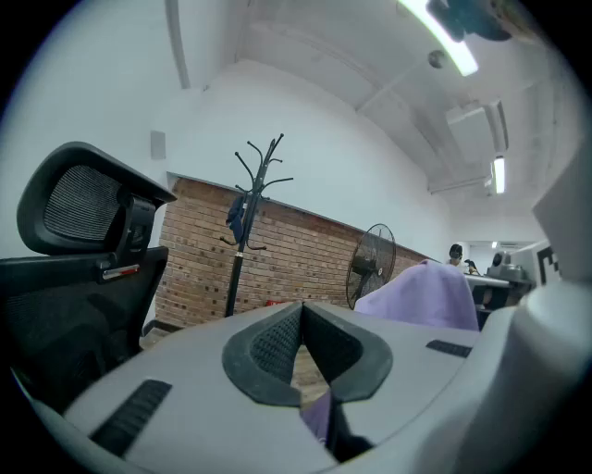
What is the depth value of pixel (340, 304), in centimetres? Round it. That's 151 centimetres.
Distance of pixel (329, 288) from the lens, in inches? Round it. The camera is 57 inches from pixel (329, 288).
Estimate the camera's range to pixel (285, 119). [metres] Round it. 1.13 metres or so.
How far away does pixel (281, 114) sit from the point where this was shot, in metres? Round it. That's 1.12 metres.
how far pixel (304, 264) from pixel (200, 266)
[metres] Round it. Best guess: 0.95 metres.
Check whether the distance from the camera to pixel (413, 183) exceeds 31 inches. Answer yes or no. Yes
